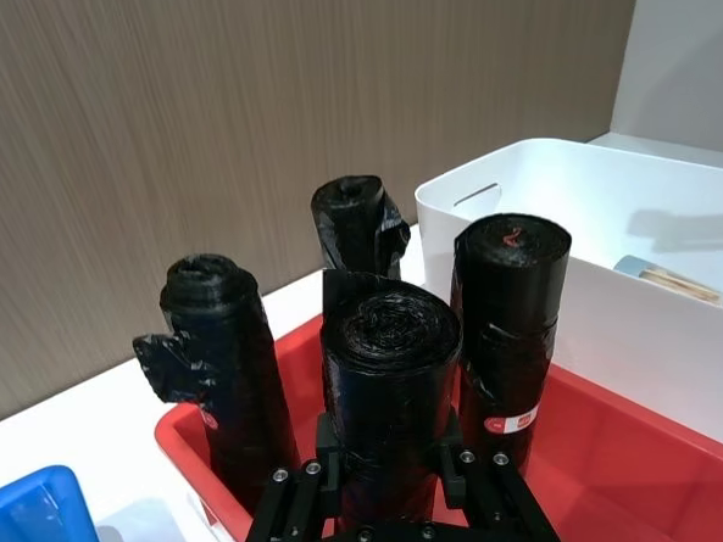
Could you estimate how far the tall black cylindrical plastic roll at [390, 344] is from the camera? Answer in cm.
about 15.8 centimetres
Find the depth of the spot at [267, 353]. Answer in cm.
about 22.1 centimetres
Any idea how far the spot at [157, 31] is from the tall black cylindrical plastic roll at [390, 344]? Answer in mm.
about 298 millimetres
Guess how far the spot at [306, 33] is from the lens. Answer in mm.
about 401 millimetres
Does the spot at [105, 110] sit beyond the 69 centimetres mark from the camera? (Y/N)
N
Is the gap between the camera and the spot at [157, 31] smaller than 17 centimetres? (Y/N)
N
